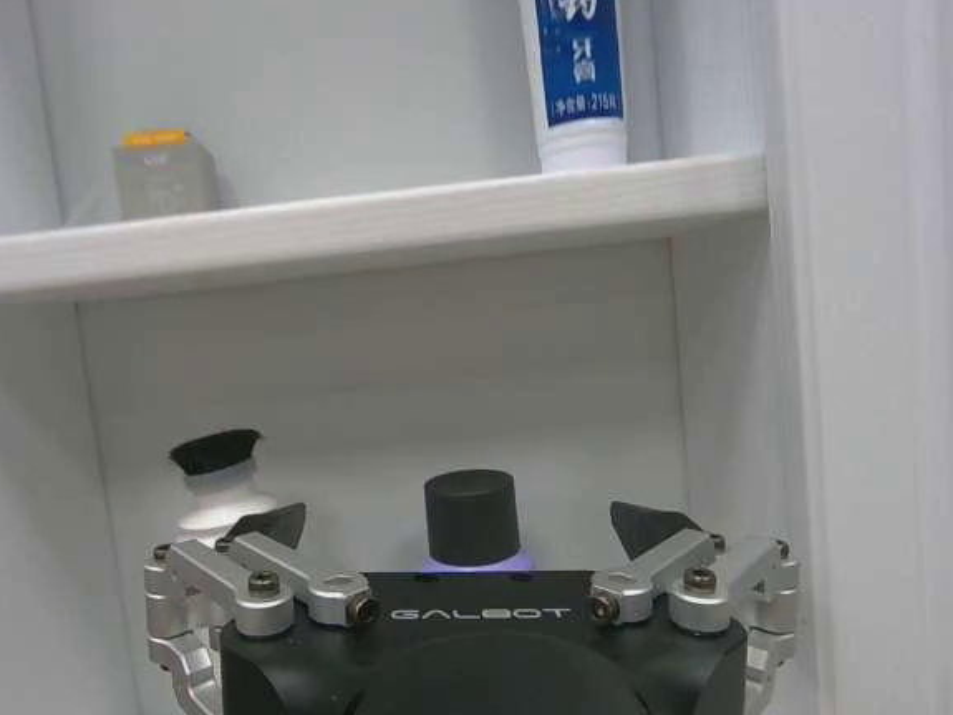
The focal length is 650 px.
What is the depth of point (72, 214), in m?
0.285
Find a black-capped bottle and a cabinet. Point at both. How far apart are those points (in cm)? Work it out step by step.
Black-capped bottle: at (471, 515), depth ~ 22.5 cm
Cabinet: at (342, 226), depth ~ 19.3 cm
Offset in the image plane ~ 10.2 cm
Depth offset = 22.5 - 19.3 = 3.2 cm
Total distance = sqrt(offset in the image plane**2 + depth offset**2) = sqrt(10.2**2 + 3.2**2) = 10.7 cm
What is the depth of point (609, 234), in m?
0.226
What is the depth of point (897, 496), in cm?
17.8
